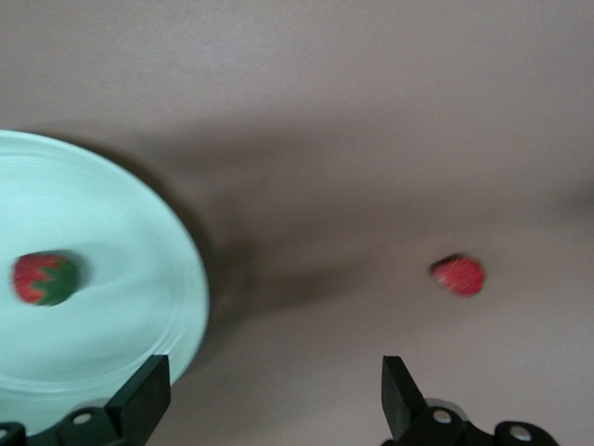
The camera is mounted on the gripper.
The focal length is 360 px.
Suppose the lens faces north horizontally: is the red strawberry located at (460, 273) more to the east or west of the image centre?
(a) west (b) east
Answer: (b)
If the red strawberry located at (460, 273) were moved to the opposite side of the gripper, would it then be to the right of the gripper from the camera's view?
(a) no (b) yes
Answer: (a)
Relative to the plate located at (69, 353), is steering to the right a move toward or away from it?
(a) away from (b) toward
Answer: (a)
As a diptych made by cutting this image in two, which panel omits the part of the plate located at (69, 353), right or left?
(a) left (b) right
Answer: (b)
